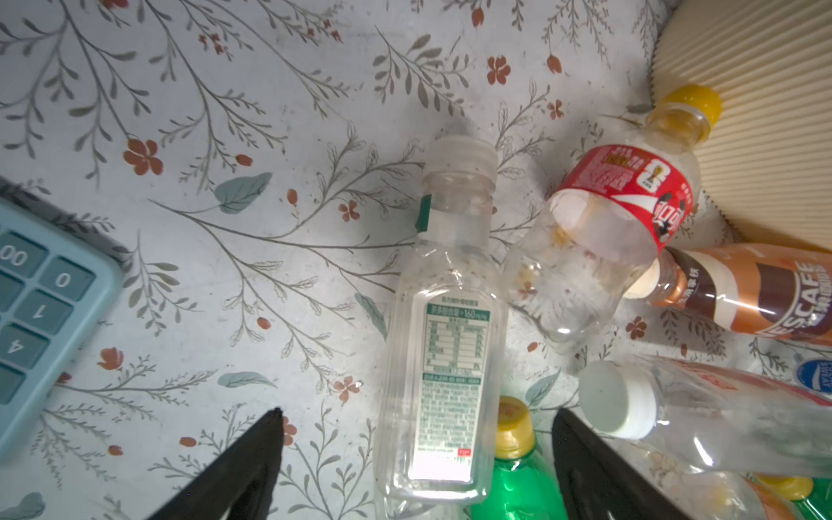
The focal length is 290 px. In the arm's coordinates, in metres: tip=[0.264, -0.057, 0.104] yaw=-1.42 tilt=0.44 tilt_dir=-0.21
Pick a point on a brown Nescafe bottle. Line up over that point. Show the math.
Brown Nescafe bottle: pixel (758, 287)
Going straight down, the gripper lands at: (388, 337)
Offset right in the image ≈ 0.212 m
Offset up in the image ≈ 0.031 m
Image right, in the arm's axes = (cos(yaw), sin(yaw)) = (cos(-1.42), sin(-1.42)) = (0.150, -0.989)
Image up, in the arm's axes = (-sin(yaw), cos(yaw)) = (0.989, 0.150)
Move = offset right * image right + offset up * image up = 0.212 * (0.150, -0.989) + 0.031 * (0.989, 0.150) = (0.062, -0.205) m
New position = tip + move = (0.264, -0.057) + (0.062, -0.205) = (0.326, -0.262) m
Distance to move = sqrt(0.062^2 + (-0.205)^2) = 0.214 m
Lined up to begin with (within 0.02 m)? 0.214 >= 0.02, so no
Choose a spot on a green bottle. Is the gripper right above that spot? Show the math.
Green bottle: pixel (524, 495)
Going straight down, the gripper lands at: (388, 337)
Offset right in the image ≈ 0.085 m
Offset up in the image ≈ -0.094 m
Image right, in the arm's axes = (cos(yaw), sin(yaw)) = (cos(-1.42), sin(-1.42)) = (0.150, -0.989)
Image up, in the arm's axes = (-sin(yaw), cos(yaw)) = (0.989, 0.150)
Move = offset right * image right + offset up * image up = 0.085 * (0.150, -0.989) + (-0.094) * (0.989, 0.150) = (-0.080, -0.098) m
New position = tip + move = (0.264, -0.057) + (-0.080, -0.098) = (0.184, -0.155) m
Distance to move = sqrt((-0.080)^2 + (-0.098)^2) = 0.127 m
Lined up (within 0.02 m)? 0.127 >= 0.02, so no
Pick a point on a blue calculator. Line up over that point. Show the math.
Blue calculator: pixel (76, 287)
Going straight down, the gripper lands at: (388, 337)
Offset right in the image ≈ -0.153 m
Offset up in the image ≈ 0.035 m
Image right, in the arm's axes = (cos(yaw), sin(yaw)) = (cos(-1.42), sin(-1.42)) = (0.150, -0.989)
Image up, in the arm's axes = (-sin(yaw), cos(yaw)) = (0.989, 0.150)
Move = offset right * image right + offset up * image up = -0.153 * (0.150, -0.989) + 0.035 * (0.989, 0.150) = (0.012, 0.157) m
New position = tip + move = (0.264, -0.057) + (0.012, 0.157) = (0.276, 0.100) m
Distance to move = sqrt(0.012^2 + 0.157^2) = 0.157 m
Lined up to begin with (within 0.02 m)? 0.157 >= 0.02, so no
